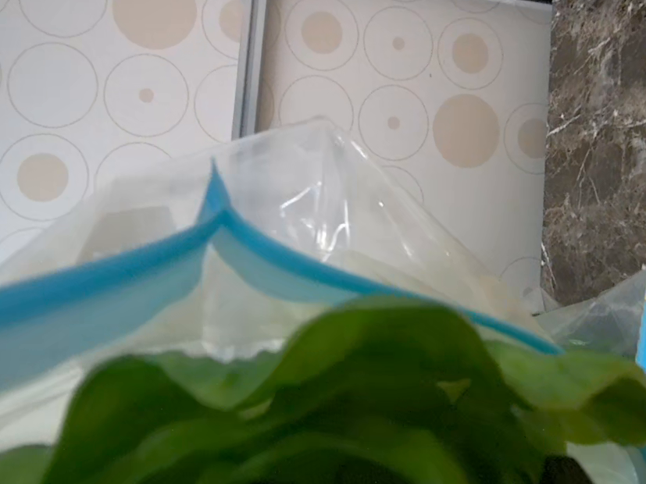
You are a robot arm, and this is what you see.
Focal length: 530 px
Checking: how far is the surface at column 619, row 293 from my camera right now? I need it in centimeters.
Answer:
39.4 centimeters
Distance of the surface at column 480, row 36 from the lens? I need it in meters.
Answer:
0.748 meters
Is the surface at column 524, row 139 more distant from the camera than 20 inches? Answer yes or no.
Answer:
Yes
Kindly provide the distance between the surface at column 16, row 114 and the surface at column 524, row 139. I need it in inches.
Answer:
27.3 inches
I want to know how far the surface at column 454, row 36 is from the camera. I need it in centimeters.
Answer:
74.8 centimeters
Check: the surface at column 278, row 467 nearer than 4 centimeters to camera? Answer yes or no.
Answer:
No
